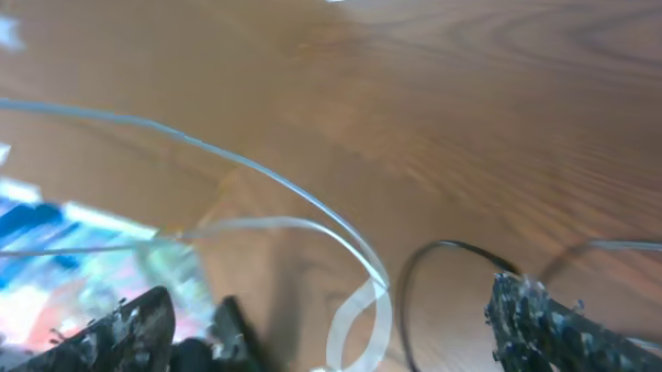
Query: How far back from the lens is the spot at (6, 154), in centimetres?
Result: Close to 77.0 cm.
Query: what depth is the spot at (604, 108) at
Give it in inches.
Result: Looks like 14.9 in.
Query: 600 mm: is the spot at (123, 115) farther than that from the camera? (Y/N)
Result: Y.
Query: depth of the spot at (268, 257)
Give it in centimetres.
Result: Maybe 71.3 cm.
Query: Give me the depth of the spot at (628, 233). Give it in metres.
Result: 0.322 m from the camera.
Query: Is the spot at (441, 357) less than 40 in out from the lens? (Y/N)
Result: Y.
